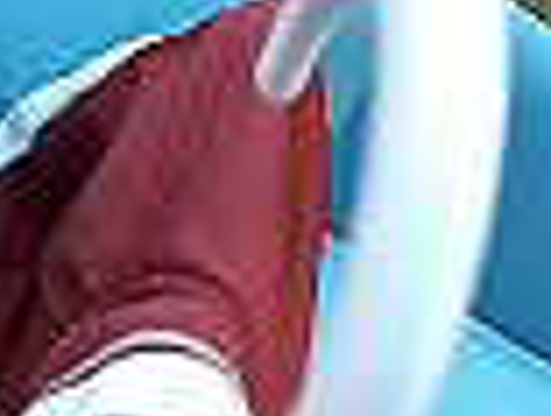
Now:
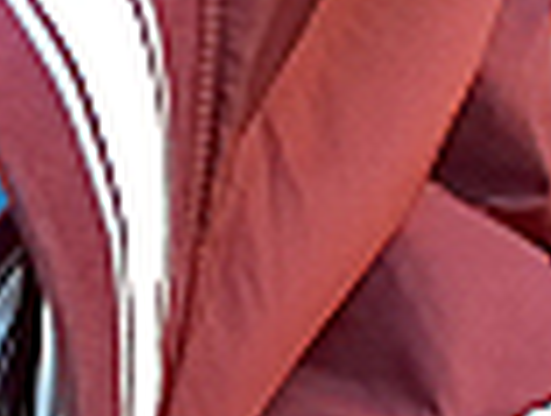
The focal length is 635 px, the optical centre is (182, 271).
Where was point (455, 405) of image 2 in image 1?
out of view
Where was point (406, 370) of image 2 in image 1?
out of view
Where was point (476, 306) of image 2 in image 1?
out of view
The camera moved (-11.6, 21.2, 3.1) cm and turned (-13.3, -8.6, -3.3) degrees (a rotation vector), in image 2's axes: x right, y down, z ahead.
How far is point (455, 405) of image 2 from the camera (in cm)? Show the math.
Same point in image 1: out of view, so can't triangulate
Estimated depth ≈ 31.2 cm
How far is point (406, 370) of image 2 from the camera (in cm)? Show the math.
Same point in image 1: out of view, so can't triangulate
Estimated depth ≈ 32.1 cm
